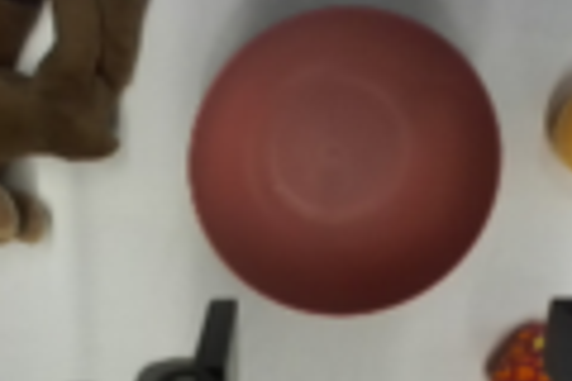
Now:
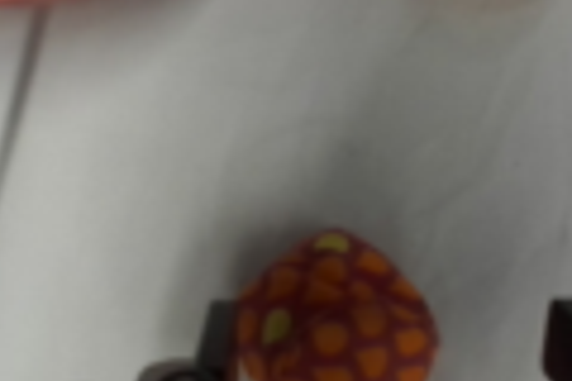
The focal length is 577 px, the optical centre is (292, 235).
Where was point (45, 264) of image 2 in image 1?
[383, 368]
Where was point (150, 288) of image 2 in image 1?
[437, 367]
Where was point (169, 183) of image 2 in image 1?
[438, 318]
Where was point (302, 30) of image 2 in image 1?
[495, 230]
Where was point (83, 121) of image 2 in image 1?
hidden
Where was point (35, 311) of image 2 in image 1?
out of view
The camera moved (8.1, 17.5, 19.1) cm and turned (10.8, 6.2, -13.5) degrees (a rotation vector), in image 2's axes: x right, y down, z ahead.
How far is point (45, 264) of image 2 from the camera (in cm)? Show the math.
Same point in image 1: (383, 368)
Lens distortion: small
With the camera's turn undone = (383, 368) rotated by (-10.8, -6.2, 13.5) degrees = (276, 498)
Disparity in y = 498 - 264 = 234 px
Pixels from centre = 498 - 235 = 263 px
Depth = (focal length * move down - pixels from centre * move ahead) / disparity = (577 * 17.5 - 263 * 19.1) / 234 = (10097.5 - 5023.3) / 234 = 5074.2 / 234 = 21.7 cm
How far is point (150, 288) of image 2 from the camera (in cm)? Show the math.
Same point in image 1: (437, 367)
Lens distortion: small
With the camera's turn undone = (437, 367) rotated by (-10.8, -6.2, 13.5) degrees = (331, 509)
Disparity in y = 509 - 288 = 221 px
Pixels from centre = 509 - 235 = 274 px
Depth = (focal length * move down - pixels from centre * move ahead) / disparity = (577 * 17.5 - 274 * 19.1) / 221 = (10097.5 - 5233.4) / 221 = 4864.1 / 221 = 22.0 cm
